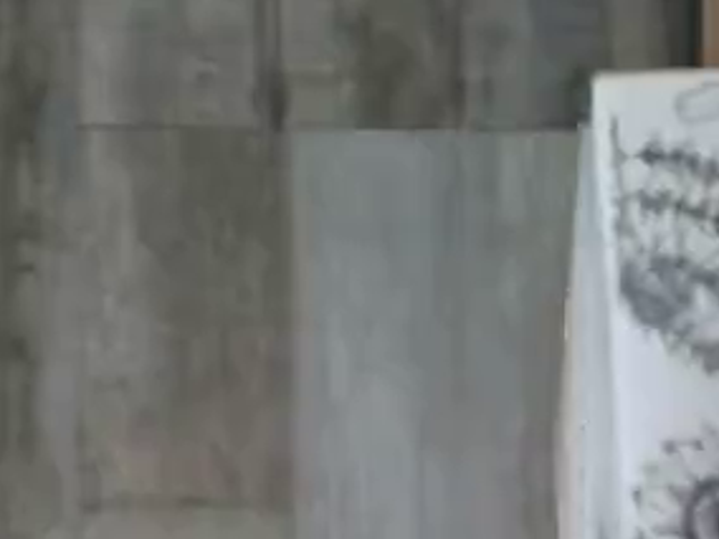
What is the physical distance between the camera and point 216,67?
1.299 ft

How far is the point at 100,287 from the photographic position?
0.402 m

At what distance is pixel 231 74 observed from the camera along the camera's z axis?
39.6 cm

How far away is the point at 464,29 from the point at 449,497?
120mm

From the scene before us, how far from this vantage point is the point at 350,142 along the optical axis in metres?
0.393

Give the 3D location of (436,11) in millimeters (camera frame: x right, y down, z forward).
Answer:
(19, -66, 389)

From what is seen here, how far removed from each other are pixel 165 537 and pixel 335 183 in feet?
0.328

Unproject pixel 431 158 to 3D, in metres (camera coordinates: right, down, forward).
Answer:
(0.018, -0.029, 0.392)

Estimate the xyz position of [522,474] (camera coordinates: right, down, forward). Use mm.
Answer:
(42, 53, 393)

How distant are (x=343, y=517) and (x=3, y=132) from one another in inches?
5.14

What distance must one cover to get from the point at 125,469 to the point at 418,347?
0.080 meters

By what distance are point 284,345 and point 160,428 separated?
0.038 metres

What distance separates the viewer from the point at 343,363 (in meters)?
0.397

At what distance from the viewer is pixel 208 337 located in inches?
15.74

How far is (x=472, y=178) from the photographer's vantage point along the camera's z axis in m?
0.391

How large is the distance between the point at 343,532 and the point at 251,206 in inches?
3.42

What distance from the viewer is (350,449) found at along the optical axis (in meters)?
0.397

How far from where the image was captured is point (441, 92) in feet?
1.281
